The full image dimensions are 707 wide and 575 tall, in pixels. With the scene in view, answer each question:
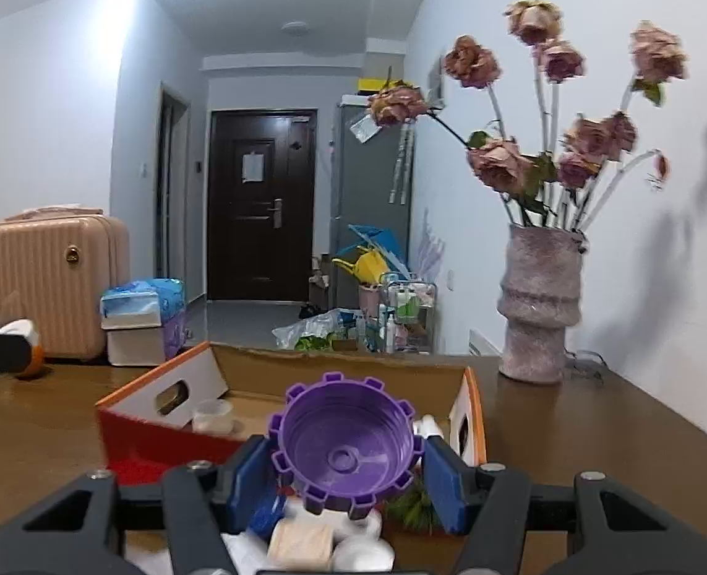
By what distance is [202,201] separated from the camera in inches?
187.13

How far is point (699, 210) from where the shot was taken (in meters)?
0.53

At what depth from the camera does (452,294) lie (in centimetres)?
200.5

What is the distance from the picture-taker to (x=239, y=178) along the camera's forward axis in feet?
15.78

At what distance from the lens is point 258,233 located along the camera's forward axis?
4909 mm

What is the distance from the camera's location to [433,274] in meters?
2.39

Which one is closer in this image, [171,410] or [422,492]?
[422,492]

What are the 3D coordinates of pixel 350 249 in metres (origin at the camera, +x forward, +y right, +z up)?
(3.079, -0.021, 0.253)

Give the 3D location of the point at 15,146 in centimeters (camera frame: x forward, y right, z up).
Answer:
(248.3, -235.2, 106.9)

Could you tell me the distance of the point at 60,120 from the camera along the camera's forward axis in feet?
8.20

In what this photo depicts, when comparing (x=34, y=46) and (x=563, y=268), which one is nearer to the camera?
(x=563, y=268)

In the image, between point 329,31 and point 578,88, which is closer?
point 578,88

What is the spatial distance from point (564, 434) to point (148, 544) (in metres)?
0.46

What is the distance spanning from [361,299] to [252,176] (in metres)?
2.45

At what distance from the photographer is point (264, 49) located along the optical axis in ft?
13.92

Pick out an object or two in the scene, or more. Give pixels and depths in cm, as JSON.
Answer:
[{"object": "brown wooden table", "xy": [4, 434], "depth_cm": 39.5}, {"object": "purple toothed cap", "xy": [344, 454], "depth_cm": 14.4}]

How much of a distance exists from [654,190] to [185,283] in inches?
169.26

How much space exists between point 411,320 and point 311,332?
90.5cm
